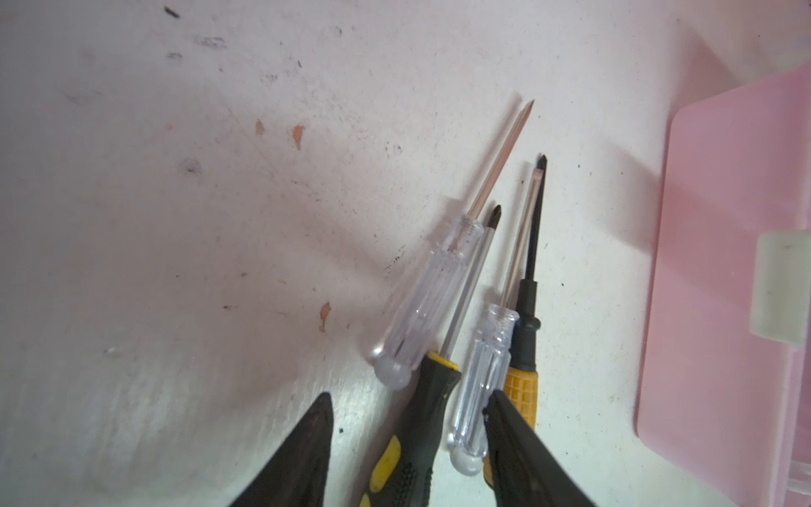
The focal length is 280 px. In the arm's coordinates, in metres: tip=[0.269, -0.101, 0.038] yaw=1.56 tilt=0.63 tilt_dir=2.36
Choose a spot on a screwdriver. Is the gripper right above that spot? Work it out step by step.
Screwdriver: at (415, 324)
Going straight down, the gripper lands at: (372, 374)
Error right in the picture ≈ 0.019 m
Error up in the picture ≈ 0.018 m
Picture right, in the arm's axes = (cos(yaw), sin(yaw)) = (cos(1.56), sin(1.56)) = (0.011, 1.000)
Picture up, in the arm's axes = (-sin(yaw), cos(yaw)) = (-1.000, 0.011)
Move = error right * picture right + error up * picture up = 0.019 * (0.011, 1.000) + 0.018 * (-1.000, 0.011) = (-0.018, 0.019) m
New position = tip + move = (0.269, -0.101) + (-0.018, 0.019) = (0.251, -0.082) m
Length of the move = sqrt((-0.018)^2 + 0.019^2) = 0.026 m
Lined up (within 0.02 m)? 0.026 >= 0.02, so no
